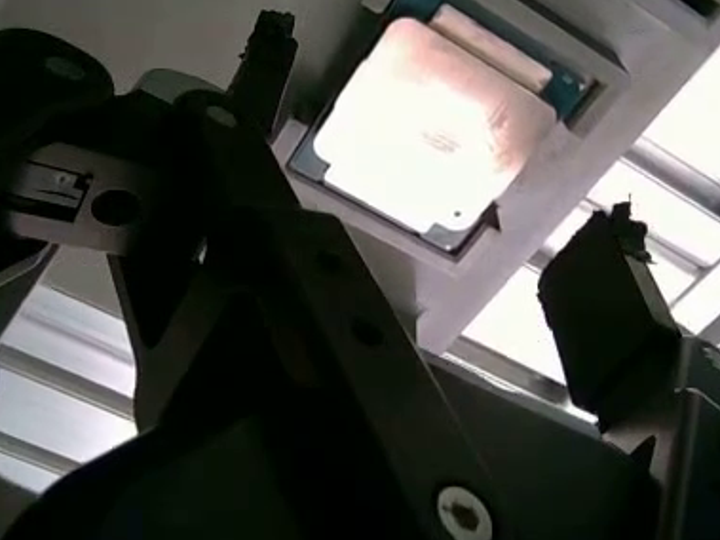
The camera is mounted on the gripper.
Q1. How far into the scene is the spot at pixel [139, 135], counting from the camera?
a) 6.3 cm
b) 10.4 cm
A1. b

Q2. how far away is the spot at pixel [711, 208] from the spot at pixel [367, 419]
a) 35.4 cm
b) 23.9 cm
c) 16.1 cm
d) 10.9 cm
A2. c

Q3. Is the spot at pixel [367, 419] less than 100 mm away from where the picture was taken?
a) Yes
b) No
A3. a

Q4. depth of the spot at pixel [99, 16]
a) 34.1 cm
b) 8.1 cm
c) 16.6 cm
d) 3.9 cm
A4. c

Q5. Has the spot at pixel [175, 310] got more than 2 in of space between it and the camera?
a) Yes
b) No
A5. a

